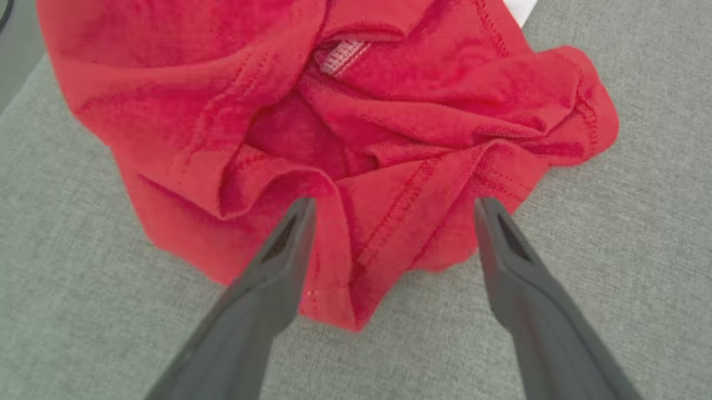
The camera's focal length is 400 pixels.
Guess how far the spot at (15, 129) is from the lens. 18.2 cm
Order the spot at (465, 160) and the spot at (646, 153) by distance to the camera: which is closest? The spot at (465, 160)
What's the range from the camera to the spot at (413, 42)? 14.9 cm
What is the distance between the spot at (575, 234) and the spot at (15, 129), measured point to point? 24.1 cm
